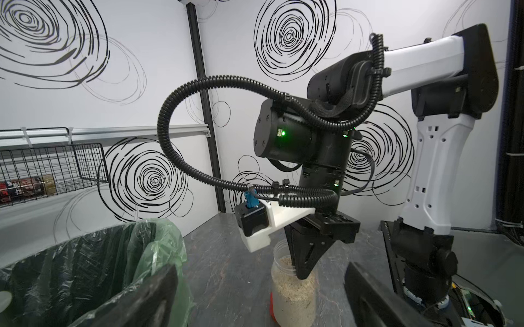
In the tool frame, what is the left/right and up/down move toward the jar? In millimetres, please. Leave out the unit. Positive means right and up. (+50, -196)
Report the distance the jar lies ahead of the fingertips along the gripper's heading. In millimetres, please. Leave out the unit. 103
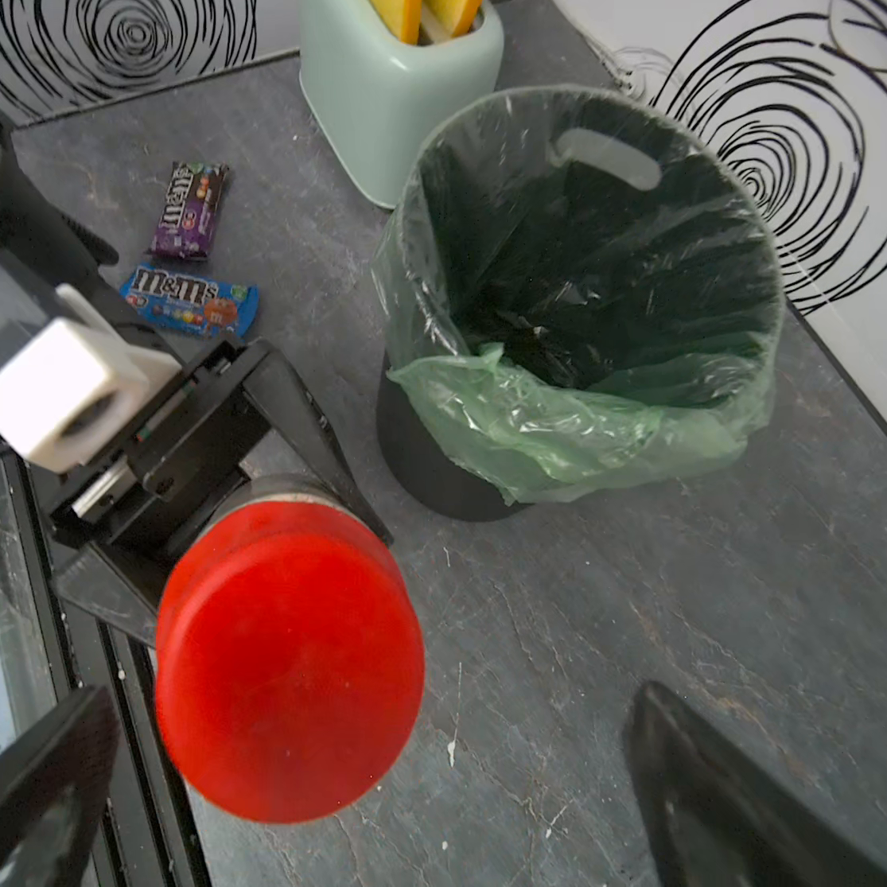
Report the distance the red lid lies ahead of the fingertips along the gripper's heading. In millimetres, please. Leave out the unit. 27
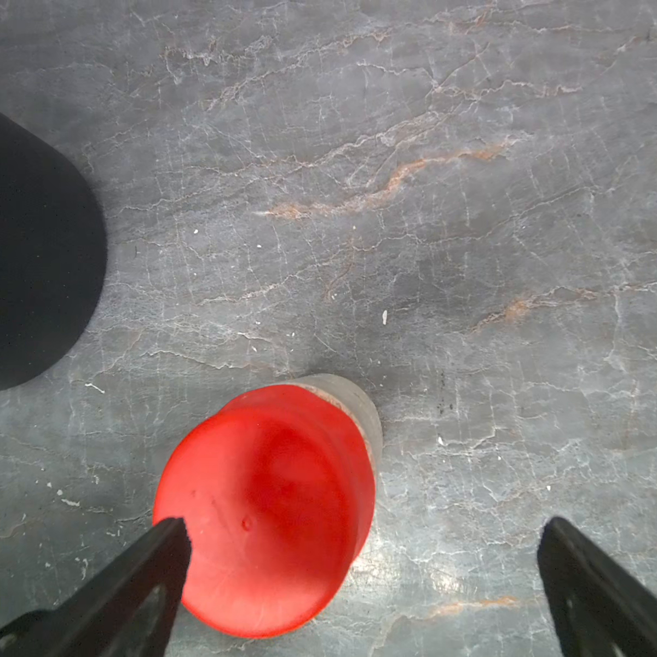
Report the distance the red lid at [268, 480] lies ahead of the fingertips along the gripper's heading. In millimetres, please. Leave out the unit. 17
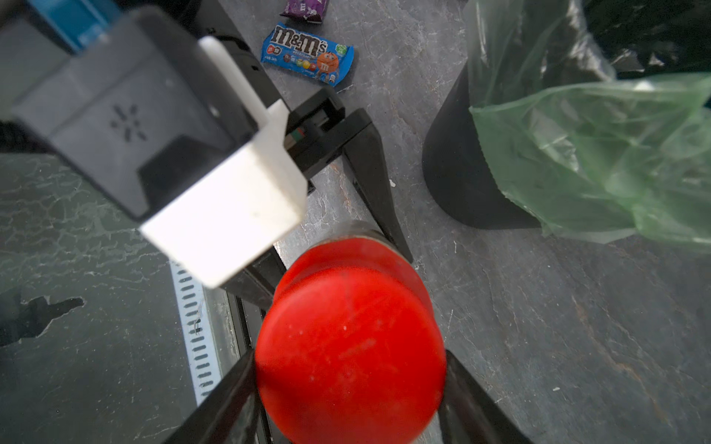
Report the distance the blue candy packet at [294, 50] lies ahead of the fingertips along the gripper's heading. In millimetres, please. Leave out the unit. 351
